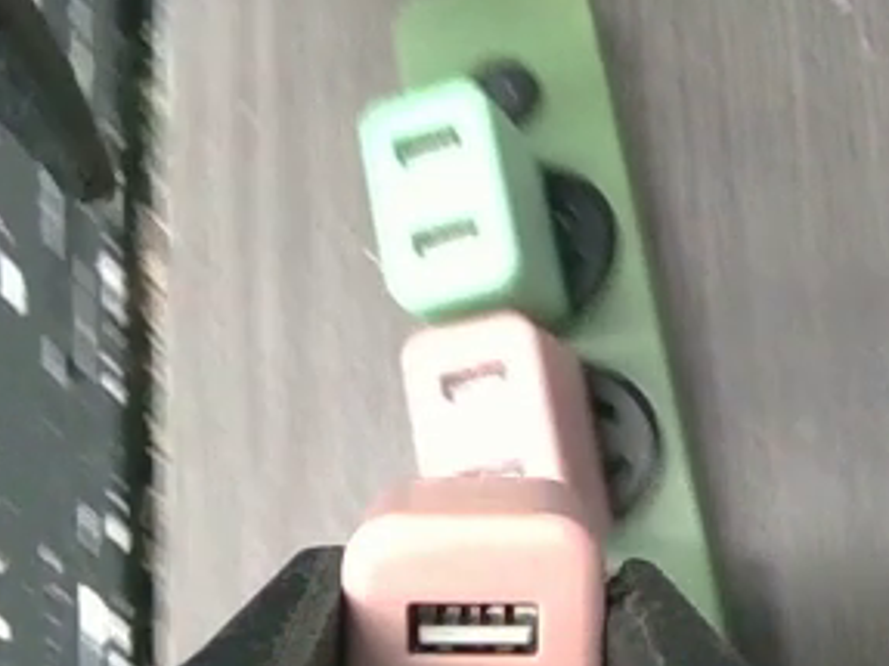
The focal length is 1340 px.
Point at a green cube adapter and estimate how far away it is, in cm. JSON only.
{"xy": [444, 159], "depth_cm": 24.4}
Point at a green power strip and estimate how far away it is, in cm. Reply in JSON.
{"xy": [509, 13], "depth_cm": 29.6}
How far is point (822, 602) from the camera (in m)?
0.29
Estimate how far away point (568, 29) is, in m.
0.29
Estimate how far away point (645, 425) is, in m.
0.28
